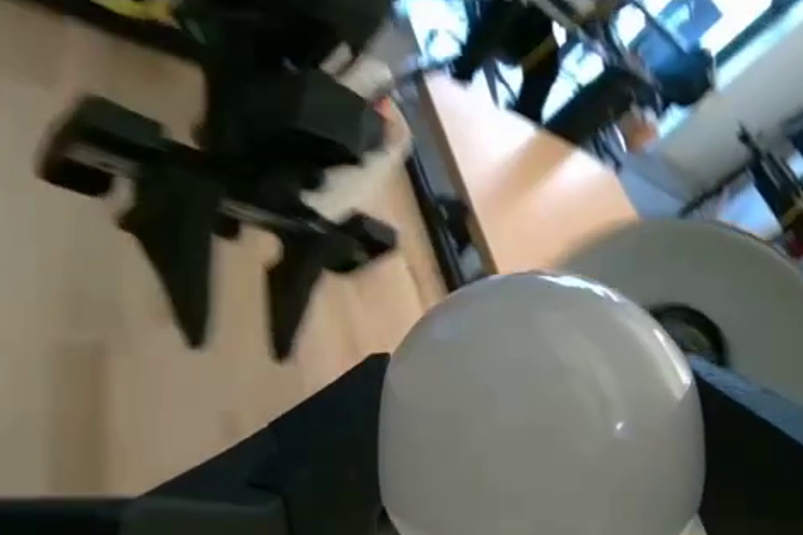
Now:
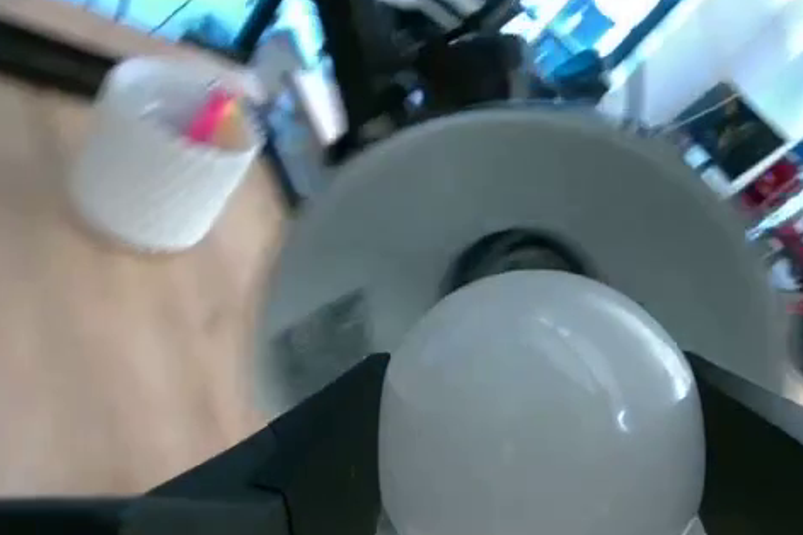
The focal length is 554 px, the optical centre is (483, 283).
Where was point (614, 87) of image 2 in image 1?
[719, 86]
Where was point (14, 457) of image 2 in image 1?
[233, 363]
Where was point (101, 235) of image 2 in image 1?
hidden
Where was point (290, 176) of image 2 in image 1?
[418, 163]
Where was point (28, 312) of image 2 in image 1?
[237, 259]
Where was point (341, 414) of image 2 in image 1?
on the gripper
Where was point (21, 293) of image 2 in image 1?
[233, 244]
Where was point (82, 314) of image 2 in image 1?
hidden
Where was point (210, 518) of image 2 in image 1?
on the gripper
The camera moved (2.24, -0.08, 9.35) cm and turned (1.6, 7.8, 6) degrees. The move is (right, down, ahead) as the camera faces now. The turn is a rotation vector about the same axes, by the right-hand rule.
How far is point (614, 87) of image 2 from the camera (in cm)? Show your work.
In image 1: (719, 86)
Lens distortion: small
With the camera's turn undone = (719, 86) rotated by (-1.6, -7.8, -6) degrees = (613, 93)
Disparity in y = 93 - 87 = 6 px, too small to triangulate
Depth by eye ~ 398.4 cm
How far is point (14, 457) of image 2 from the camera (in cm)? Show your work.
In image 1: (233, 363)
Lens distortion: small
With the camera's turn undone = (233, 363) rotated by (-1.6, -7.8, -6) degrees = (146, 417)
Disparity in x = 146 - 14 = 132 px
Pixels from centre = 146 - 483 = -337 px
Depth = (focal length * move right - pixels from centre * move ahead) / disparity = (554 * 2.24 - (-337) * 9.35) / 132 = (1240.96 - (-3150.95)) / 132 = 4391.91 / 132 = 33.3 cm
